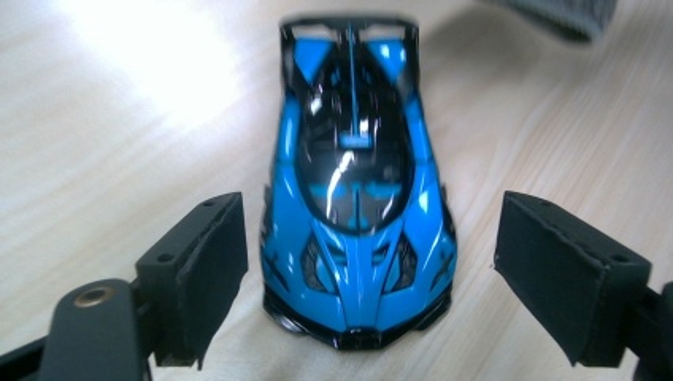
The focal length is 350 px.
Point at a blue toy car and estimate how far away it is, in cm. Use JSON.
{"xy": [357, 237], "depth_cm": 11.9}
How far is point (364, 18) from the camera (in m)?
0.174
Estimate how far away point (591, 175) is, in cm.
16.2
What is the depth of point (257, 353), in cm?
11.8
